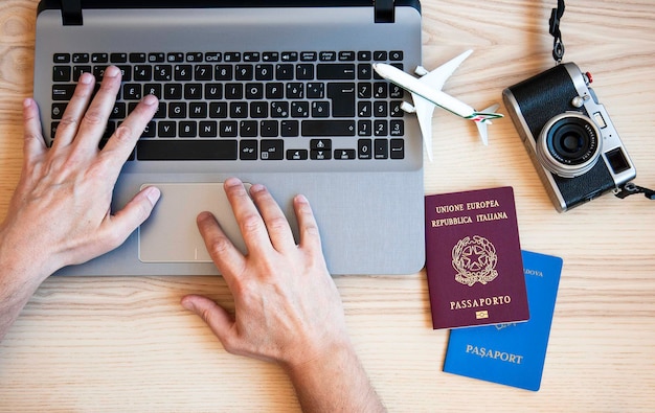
[INFO] lens-to-spot at pixel column 361, row 4 distance: 1.01 m
[INFO] point-to-point distance the keyboard key seen at column 186, row 150–the spot at pixel column 67, row 325: 0.20 m
[INFO] distance between the vintage film camera seen at column 568, row 136 and the laptop keyboard seen at column 251, row 105: 0.30 m
[INFO] the white toy airplane seen at column 435, row 97 depth: 0.98 m
[INFO] distance the camera lens seen at column 568, row 144 to the white toy airplane seen at column 435, row 97: 0.13 m
[INFO] camera-to-vintage film camera seen at column 568, row 136 distance: 0.98 m
[INFO] the spot at pixel column 67, row 325 z distance from camera: 1.00 m
[INFO] the keyboard key seen at column 186, row 150 camera distance: 1.00 m
